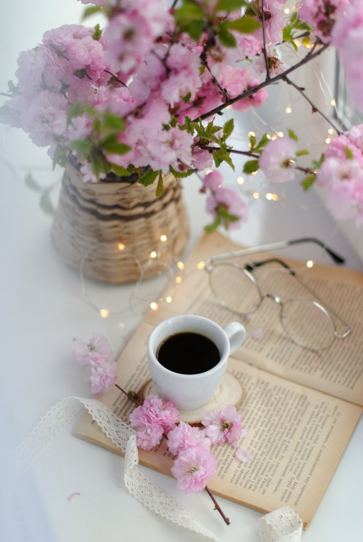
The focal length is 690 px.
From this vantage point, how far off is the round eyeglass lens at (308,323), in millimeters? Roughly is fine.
595 mm
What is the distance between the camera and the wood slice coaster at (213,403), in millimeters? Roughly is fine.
525 mm
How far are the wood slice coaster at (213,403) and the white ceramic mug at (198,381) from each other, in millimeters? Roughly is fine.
53 mm
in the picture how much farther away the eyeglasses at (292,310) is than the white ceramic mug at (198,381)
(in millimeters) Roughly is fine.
126 mm
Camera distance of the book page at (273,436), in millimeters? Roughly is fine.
516 mm
